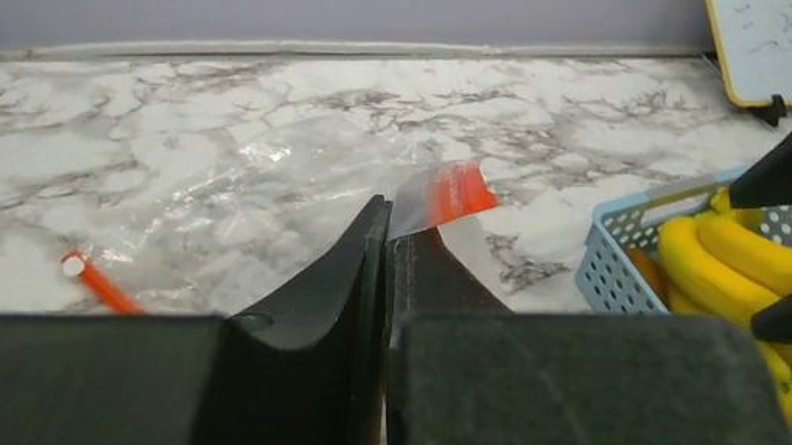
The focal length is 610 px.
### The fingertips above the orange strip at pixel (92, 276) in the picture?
yes

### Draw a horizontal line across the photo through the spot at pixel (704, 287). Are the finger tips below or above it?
above

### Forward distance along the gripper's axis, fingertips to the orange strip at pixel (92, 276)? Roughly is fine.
5 in

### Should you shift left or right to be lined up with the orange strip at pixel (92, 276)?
left

